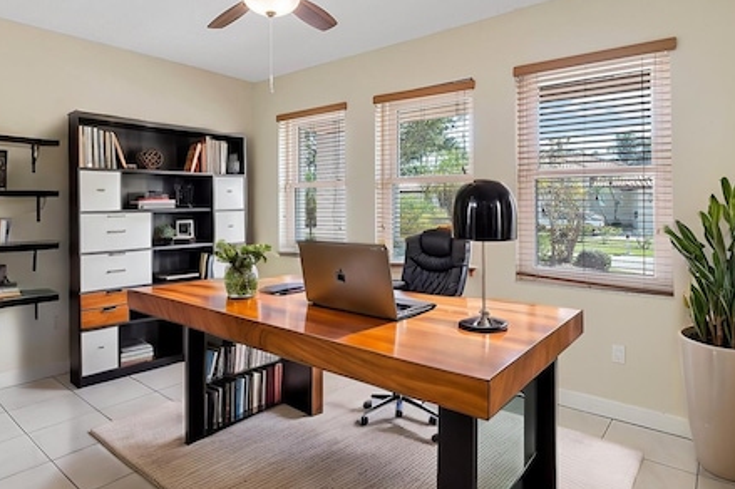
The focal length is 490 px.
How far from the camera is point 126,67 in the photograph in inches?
149

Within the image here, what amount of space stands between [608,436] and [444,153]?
81.6 inches

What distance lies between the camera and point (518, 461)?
7.03 feet

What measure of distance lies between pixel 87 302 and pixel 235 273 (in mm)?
1816

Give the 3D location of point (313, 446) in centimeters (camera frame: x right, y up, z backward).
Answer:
(-30, -105, -264)

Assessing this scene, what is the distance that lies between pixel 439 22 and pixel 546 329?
8.31 ft

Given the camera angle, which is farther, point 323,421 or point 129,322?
point 129,322

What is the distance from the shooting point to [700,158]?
114 inches

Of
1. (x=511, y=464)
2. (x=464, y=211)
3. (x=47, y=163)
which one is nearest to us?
(x=464, y=211)

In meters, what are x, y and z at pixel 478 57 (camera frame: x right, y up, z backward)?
(0.77, 1.34, -3.53)

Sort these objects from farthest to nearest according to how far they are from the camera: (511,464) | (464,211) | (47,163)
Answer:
(47,163) > (511,464) > (464,211)

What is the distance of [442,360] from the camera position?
1445 millimetres

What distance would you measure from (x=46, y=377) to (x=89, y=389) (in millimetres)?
482

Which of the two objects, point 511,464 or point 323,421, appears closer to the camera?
point 511,464

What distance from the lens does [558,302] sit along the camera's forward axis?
337 centimetres

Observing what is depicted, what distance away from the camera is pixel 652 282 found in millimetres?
3123

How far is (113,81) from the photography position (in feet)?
12.1

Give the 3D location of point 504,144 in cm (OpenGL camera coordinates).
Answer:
(92, 70, -347)

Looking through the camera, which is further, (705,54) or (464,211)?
(705,54)

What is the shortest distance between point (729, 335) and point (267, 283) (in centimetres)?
223

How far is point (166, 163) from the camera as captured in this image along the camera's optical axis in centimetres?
410

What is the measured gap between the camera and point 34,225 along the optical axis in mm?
3276

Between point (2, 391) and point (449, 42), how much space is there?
406cm
